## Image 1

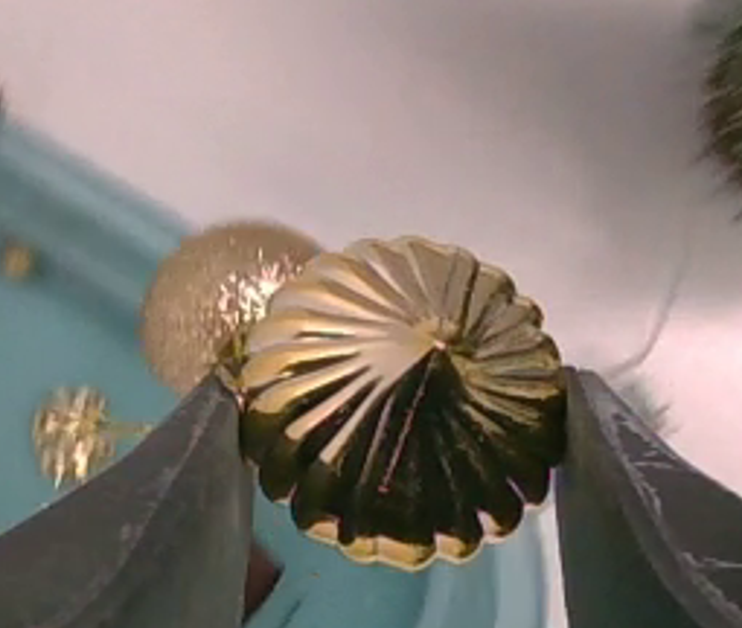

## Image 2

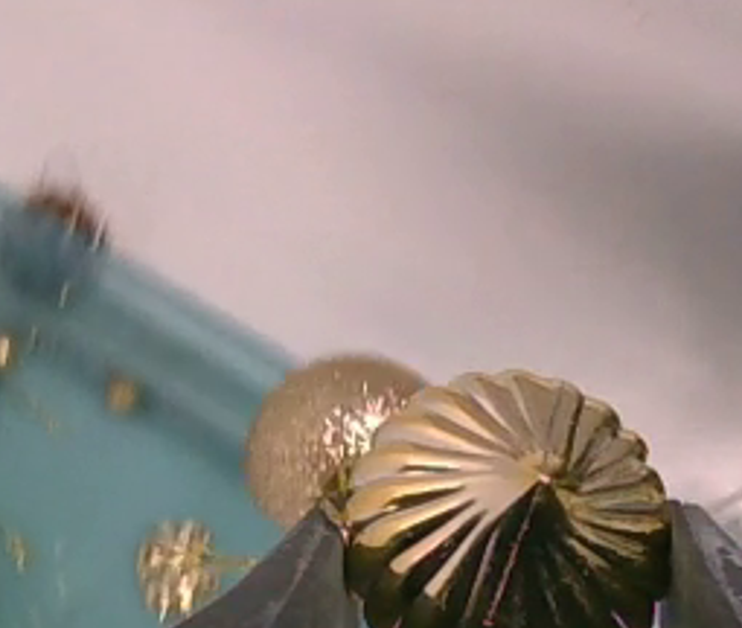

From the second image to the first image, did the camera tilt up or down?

down

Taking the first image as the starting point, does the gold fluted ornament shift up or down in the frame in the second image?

down

